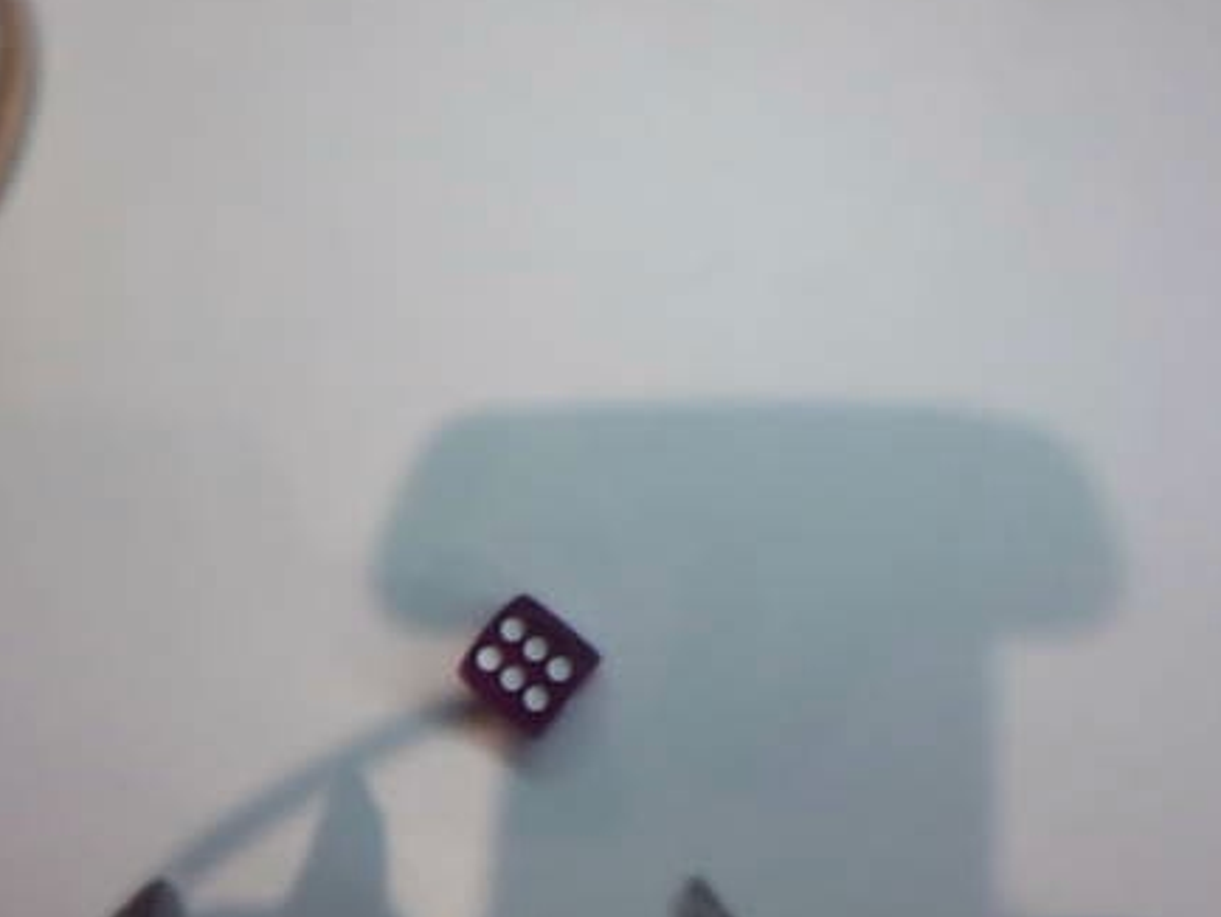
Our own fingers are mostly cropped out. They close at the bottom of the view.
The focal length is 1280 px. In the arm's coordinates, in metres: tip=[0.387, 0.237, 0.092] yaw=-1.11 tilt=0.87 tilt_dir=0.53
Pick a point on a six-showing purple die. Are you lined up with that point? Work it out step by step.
Six-showing purple die: at (527, 665)
Going straight down, the gripper lands at: (509, 853)
Offset right in the image ≈ 0.002 m
Offset up in the image ≈ 0.020 m
Image right, in the arm's axes = (cos(yaw), sin(yaw)) = (cos(-1.11), sin(-1.11)) = (0.445, -0.896)
Image up, in the arm's axes = (-sin(yaw), cos(yaw)) = (0.896, 0.445)
Move = offset right × image right + offset up × image up = 0.002 × (0.445, -0.896) + 0.020 × (0.896, 0.445) = (0.019, 0.007) m
Target = tip + move = (0.387, 0.237) + (0.019, 0.007) = (0.406, 0.244) m
Distance to move = √(0.019² + 0.007²) = 0.02025 m
Lined up (within 0.02 m)? 0.02025 ≥ 0.02, so no
